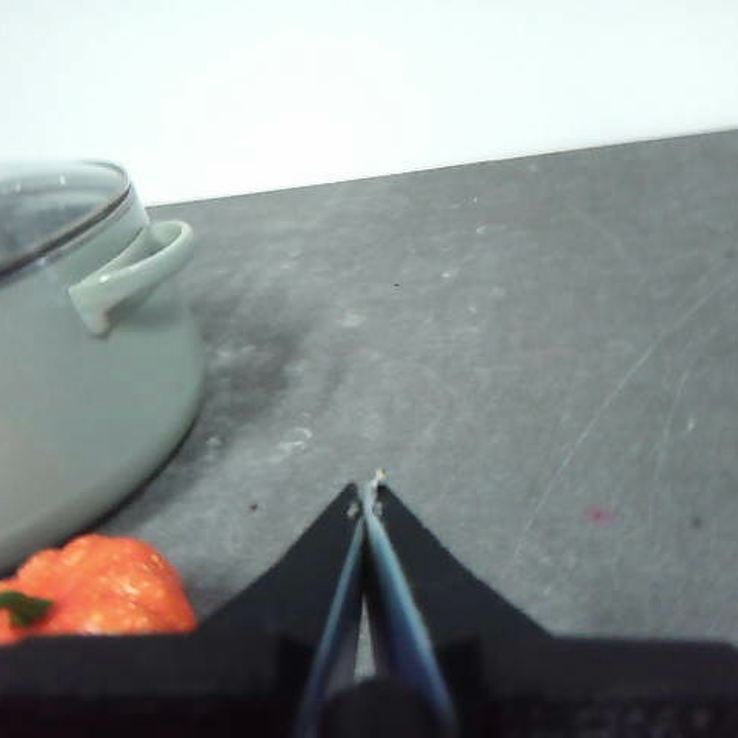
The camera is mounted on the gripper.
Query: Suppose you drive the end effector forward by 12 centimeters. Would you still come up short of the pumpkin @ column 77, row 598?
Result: no
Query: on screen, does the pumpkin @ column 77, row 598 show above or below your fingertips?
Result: In the picture, the pumpkin @ column 77, row 598 is below the fingertips.
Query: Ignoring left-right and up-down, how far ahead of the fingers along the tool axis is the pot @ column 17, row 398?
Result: The pot @ column 17, row 398: 14.7 centimeters.
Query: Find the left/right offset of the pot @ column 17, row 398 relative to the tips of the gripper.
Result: Approximately 14.3 centimeters left.
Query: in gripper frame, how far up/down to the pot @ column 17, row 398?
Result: The gripper should go 4.4 centimeters down.
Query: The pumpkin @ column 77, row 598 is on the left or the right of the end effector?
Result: Left.
